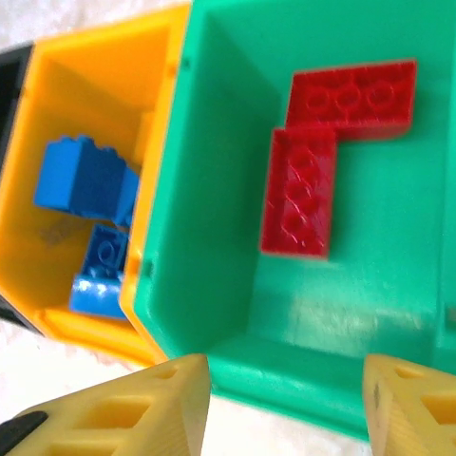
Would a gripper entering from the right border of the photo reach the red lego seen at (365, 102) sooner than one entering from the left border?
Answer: Yes
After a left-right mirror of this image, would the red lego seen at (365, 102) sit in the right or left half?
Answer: Left
